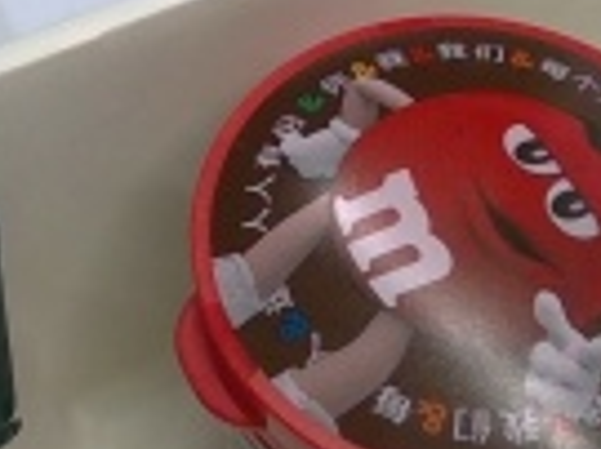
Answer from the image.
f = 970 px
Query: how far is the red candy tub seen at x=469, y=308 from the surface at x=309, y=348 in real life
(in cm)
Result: 1.7 cm
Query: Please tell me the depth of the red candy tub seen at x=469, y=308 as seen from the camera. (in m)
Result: 0.100 m
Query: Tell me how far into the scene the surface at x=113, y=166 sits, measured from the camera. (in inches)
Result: 5.2 in
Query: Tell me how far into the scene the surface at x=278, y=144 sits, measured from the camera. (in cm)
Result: 11.3 cm
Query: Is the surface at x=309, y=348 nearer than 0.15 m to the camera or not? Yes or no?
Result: yes
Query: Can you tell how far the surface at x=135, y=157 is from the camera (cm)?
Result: 13.4 cm
